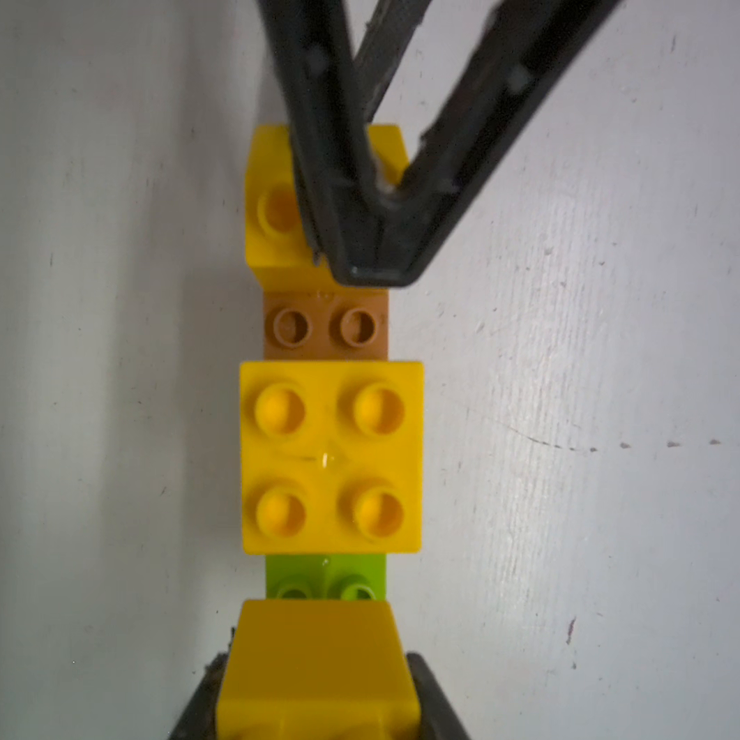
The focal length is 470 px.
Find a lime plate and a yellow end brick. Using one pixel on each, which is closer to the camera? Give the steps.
Lime plate: at (324, 575), depth ≈ 10.7 cm
Yellow end brick: at (314, 695), depth ≈ 7.1 cm
Depths: 7.1 < 10.7
Closer to the camera: yellow end brick
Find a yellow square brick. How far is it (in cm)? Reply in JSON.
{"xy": [332, 457], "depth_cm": 8.7}
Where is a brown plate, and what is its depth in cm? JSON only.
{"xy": [324, 325], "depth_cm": 9.8}
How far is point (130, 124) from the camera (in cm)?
16.7
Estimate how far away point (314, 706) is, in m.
0.070
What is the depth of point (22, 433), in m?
0.175
